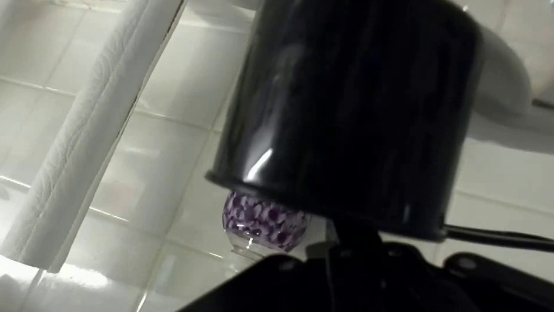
Compute the depth of the round black cup seen at [348, 101] in camera coordinates.
0.109 metres
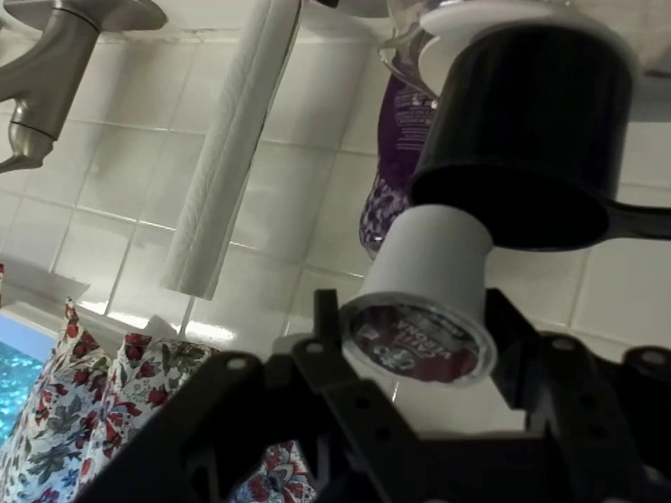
Compute the depth of the black cup seen at [530, 119] in camera coordinates.
0.176 metres
